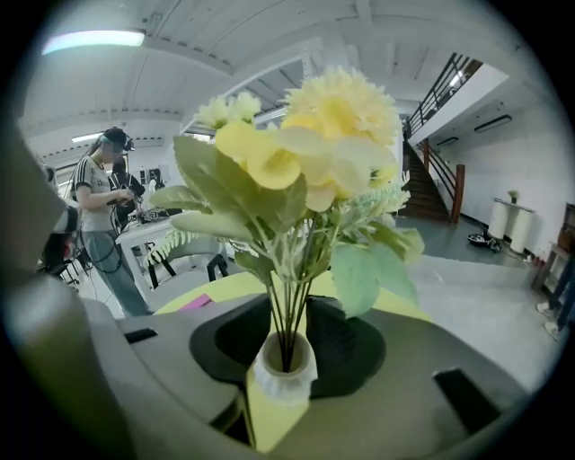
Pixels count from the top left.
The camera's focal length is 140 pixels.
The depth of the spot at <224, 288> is one foot.
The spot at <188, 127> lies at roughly four feet from the camera.
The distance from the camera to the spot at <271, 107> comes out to four feet.
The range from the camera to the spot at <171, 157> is twelve feet.
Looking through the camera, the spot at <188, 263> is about five feet away.
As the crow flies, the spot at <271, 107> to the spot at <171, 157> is sixteen feet.
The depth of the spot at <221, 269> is two feet.
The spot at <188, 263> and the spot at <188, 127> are six feet apart.
